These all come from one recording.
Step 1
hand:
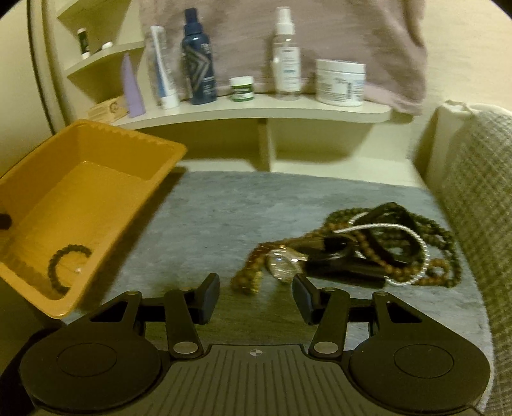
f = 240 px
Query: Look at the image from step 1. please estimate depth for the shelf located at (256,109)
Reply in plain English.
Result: The scene depth at the shelf located at (256,109) is 261 mm.
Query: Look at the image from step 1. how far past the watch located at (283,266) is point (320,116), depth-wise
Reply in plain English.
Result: Compared with the watch located at (283,266), point (320,116) is farther from the lens by 63 mm.
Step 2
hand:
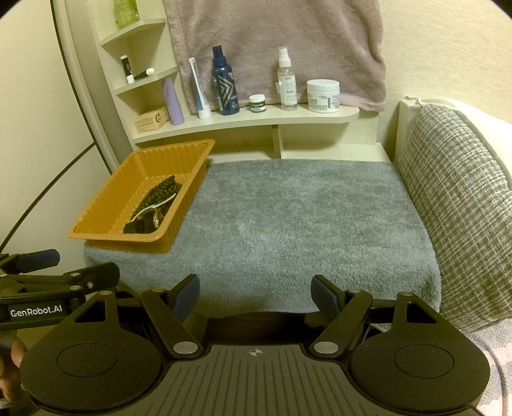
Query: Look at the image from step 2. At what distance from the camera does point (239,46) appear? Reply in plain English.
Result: From the look of it, point (239,46) is 378 mm from the camera.
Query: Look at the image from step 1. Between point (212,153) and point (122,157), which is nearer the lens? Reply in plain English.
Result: For point (122,157) versus point (212,153), closer to the camera is point (122,157).
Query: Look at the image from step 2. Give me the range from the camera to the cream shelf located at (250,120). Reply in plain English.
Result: The cream shelf located at (250,120) has a depth from the camera of 422 mm.
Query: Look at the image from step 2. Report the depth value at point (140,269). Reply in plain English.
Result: Point (140,269) sits 331 mm from the camera.
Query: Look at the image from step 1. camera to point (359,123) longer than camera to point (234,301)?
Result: yep
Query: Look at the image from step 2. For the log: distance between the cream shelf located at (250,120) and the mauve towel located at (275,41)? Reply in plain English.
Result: Straight-line distance, the cream shelf located at (250,120) to the mauve towel located at (275,41): 172 mm.
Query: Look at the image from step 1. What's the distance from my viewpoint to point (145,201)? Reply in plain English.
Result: In camera coordinates, point (145,201) has a depth of 222 mm.
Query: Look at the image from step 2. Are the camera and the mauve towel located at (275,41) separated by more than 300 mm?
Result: yep
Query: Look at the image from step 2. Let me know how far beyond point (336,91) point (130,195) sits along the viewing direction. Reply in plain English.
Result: Seen from the camera, point (130,195) lies further off than point (336,91) by about 88 mm.
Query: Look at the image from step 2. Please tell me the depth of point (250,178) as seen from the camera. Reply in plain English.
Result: The distance between the lens and point (250,178) is 441 mm.
